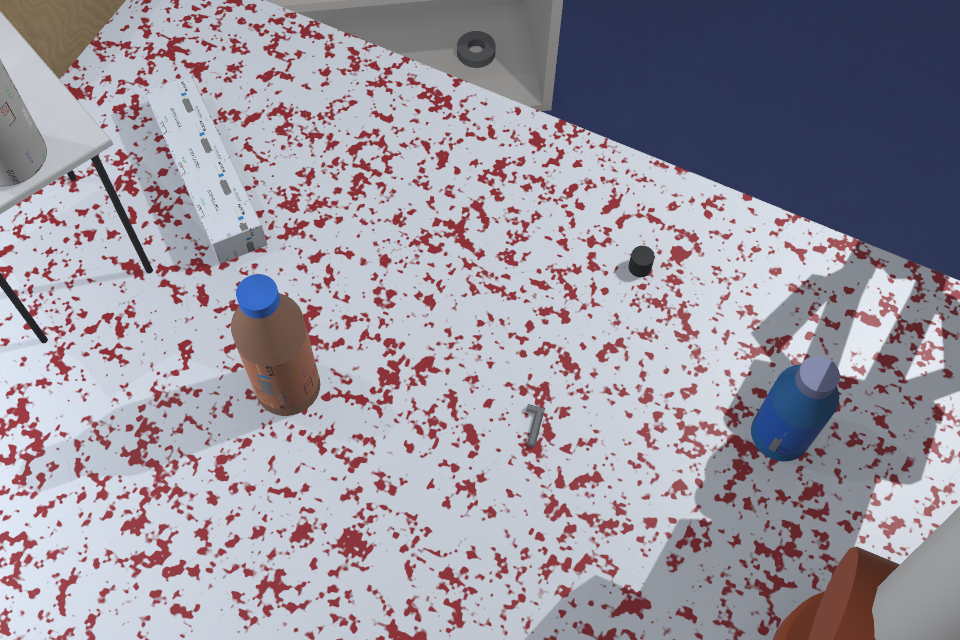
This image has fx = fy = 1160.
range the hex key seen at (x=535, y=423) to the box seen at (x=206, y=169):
0.376 m
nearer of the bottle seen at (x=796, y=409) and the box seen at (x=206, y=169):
the bottle
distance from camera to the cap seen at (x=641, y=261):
1.027 m
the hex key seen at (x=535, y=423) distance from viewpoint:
0.971 m
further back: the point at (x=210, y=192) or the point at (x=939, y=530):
the point at (x=210, y=192)
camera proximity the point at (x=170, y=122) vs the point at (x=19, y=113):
the point at (x=19, y=113)
